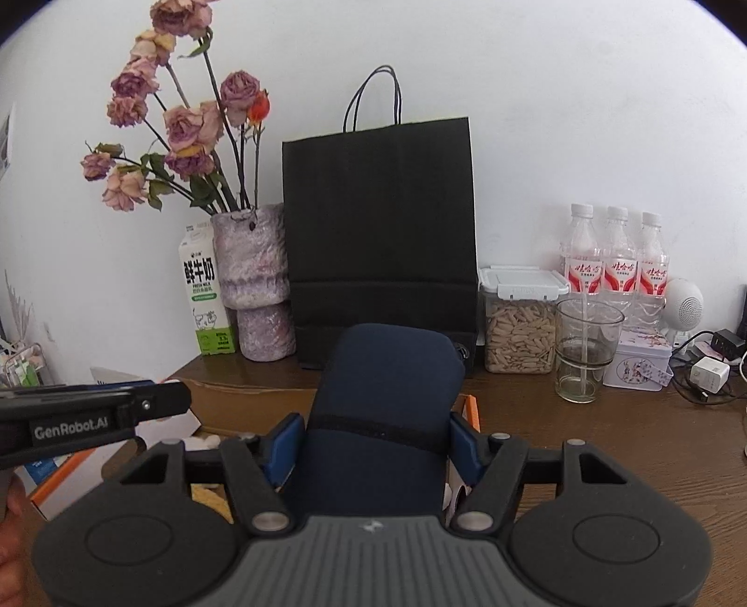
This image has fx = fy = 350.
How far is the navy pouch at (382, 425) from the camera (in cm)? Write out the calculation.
Physical size ≈ 5.1 cm
Edges: (310, 414), (449, 437)
Size in the image = √((449 - 310)² + (437 - 414)²) = 141 px
Depth = focal length × physical size / size in the image = 350 × 5.1 / 141 = 12.7 cm
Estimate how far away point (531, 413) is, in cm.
36.6
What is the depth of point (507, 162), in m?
0.436
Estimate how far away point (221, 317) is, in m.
0.567
